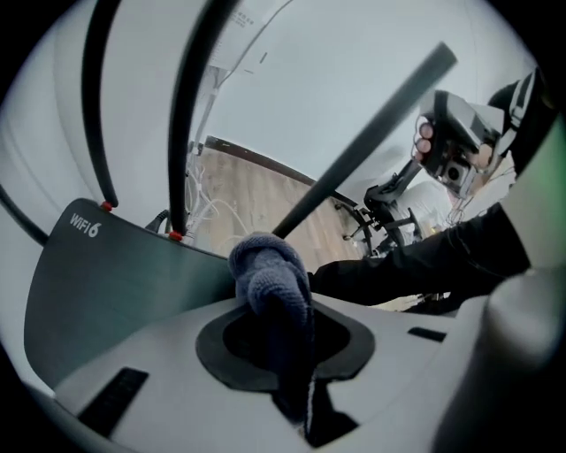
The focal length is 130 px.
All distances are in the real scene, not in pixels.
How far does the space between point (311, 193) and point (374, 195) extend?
1.388m

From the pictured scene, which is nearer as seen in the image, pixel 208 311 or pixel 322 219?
pixel 208 311

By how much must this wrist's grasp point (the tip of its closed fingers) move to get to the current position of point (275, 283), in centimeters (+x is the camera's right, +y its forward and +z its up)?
(-1.2, -3.9, 2.2)

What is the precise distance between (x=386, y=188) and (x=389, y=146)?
47.0 centimetres

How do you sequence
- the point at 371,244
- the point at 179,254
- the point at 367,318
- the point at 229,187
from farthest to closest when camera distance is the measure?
the point at 371,244 > the point at 229,187 > the point at 179,254 > the point at 367,318

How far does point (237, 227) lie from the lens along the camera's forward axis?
63.2 centimetres

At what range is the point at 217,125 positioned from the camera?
0.621m

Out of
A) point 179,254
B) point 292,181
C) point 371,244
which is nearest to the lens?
point 179,254

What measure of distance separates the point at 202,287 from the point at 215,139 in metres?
0.908

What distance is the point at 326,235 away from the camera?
1089 millimetres

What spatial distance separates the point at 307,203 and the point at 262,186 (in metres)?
0.842

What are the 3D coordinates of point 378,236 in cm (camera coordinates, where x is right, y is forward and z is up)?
(123.4, 149.3, -12.5)

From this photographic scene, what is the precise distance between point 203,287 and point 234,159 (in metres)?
0.925

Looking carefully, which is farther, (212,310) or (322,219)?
(322,219)

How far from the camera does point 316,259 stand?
0.877m

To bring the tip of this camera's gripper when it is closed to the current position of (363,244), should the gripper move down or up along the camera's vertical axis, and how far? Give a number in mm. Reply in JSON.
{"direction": "down", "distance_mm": 165}

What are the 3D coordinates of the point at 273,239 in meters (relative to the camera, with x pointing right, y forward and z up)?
(-0.006, 0.094, -0.009)

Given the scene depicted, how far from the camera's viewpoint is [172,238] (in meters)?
0.094

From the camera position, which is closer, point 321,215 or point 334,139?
point 334,139

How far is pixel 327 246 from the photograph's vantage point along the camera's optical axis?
103.2 cm

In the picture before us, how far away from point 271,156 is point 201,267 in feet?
3.240

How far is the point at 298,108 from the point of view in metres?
0.660

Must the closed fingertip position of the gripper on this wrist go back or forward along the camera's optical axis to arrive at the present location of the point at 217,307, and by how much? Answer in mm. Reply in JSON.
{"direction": "back", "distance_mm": 36}

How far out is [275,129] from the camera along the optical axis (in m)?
0.750

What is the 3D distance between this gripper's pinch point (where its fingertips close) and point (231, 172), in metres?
0.817

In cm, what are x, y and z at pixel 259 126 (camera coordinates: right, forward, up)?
(-14.3, 71.1, 62.3)

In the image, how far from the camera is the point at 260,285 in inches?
2.78
